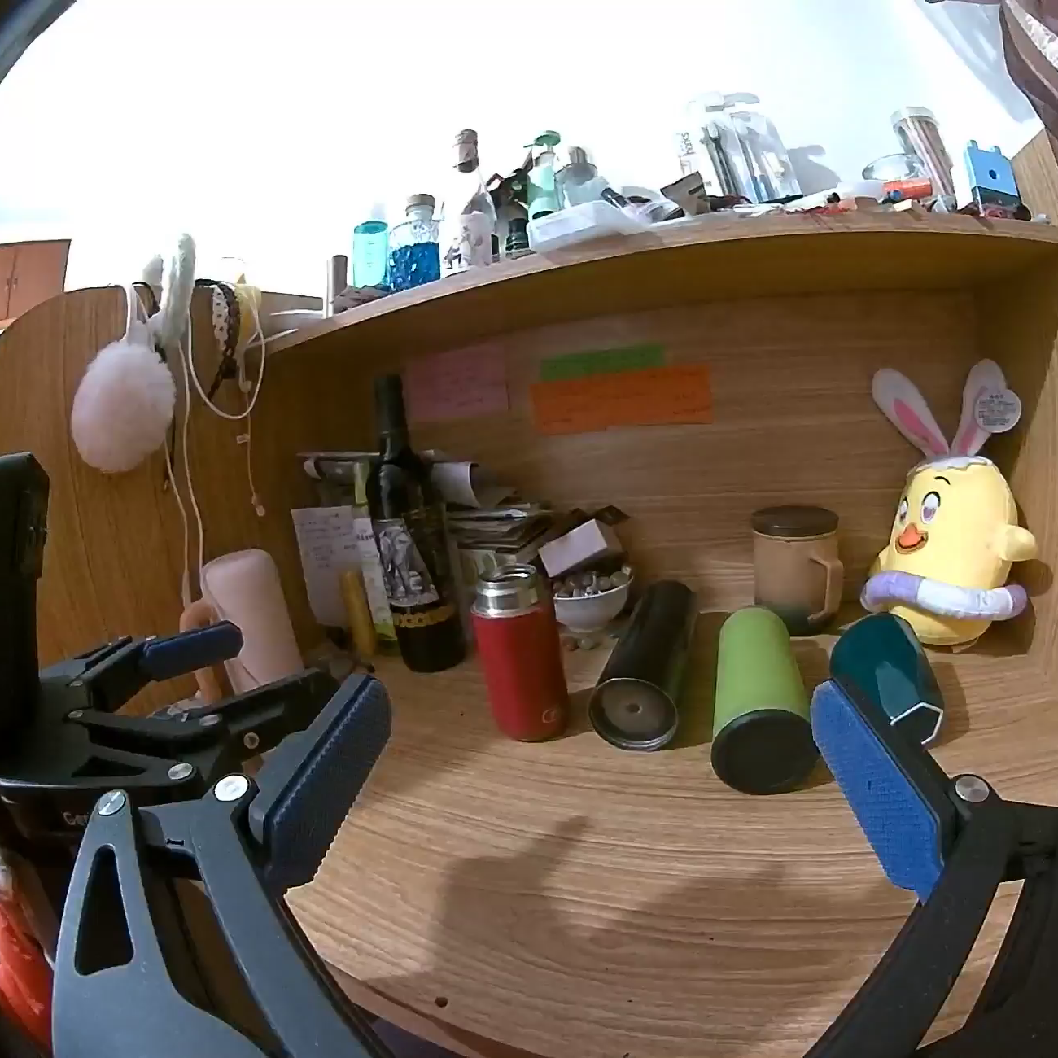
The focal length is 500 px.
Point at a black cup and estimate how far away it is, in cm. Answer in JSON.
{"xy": [644, 663], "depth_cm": 35.2}
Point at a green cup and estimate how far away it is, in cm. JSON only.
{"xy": [758, 700], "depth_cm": 27.5}
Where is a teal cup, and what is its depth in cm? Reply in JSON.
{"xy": [889, 675], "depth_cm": 28.7}
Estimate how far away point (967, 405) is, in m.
0.392
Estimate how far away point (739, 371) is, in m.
0.504
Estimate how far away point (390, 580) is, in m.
0.458
